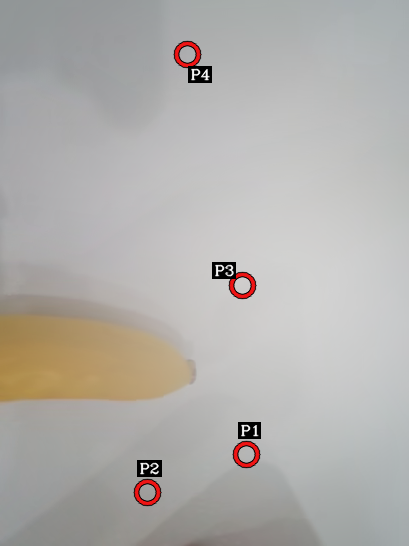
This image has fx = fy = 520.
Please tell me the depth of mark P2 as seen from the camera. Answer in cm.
30.5
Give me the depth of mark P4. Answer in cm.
26.3
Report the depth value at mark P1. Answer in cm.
32.0
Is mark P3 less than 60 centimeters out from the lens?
Yes
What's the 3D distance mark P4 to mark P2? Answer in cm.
24.3
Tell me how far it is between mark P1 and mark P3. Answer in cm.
10.7
